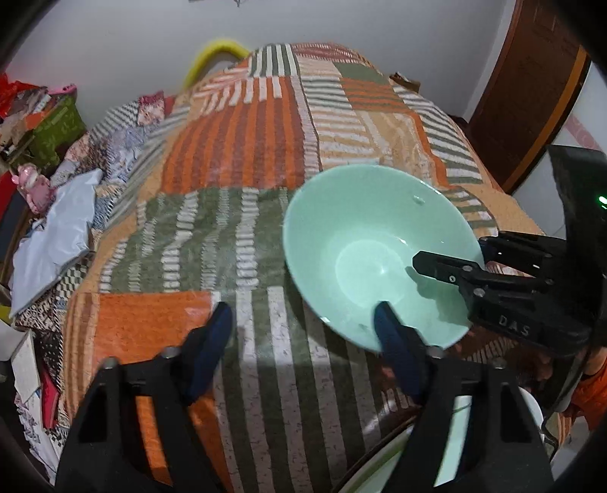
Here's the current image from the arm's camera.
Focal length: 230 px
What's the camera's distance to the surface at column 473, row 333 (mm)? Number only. 140
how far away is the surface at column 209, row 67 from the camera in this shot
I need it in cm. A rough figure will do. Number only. 96
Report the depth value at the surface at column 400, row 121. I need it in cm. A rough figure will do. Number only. 32
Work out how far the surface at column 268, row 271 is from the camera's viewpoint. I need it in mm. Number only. 177
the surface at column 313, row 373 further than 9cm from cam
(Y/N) Y.
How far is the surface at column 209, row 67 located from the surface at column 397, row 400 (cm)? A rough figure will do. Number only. 151
